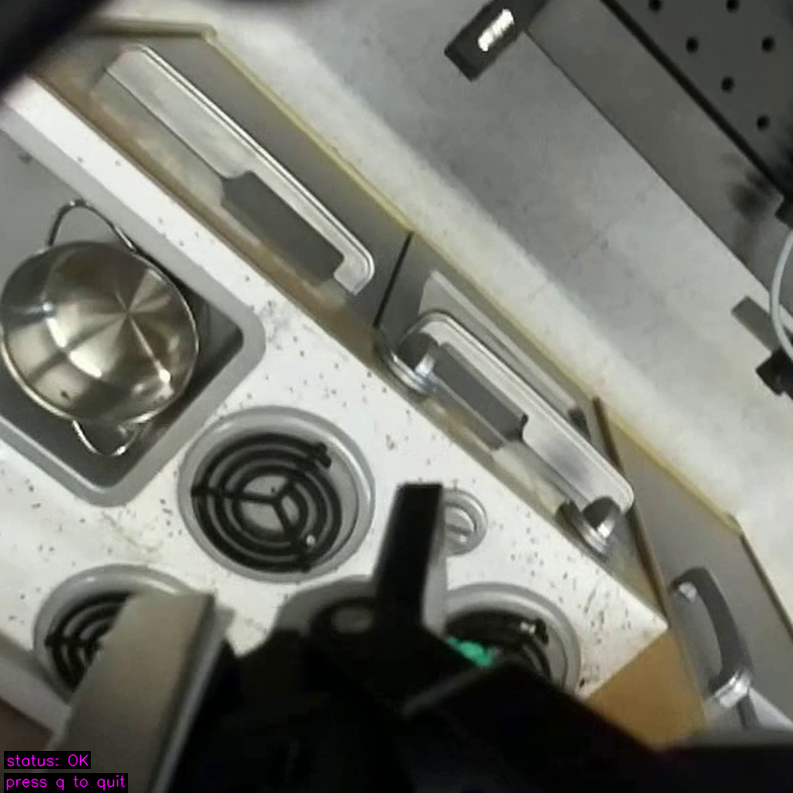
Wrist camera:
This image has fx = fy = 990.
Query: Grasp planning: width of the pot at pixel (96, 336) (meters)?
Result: 0.129 meters
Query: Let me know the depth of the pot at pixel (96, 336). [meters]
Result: 0.649 meters
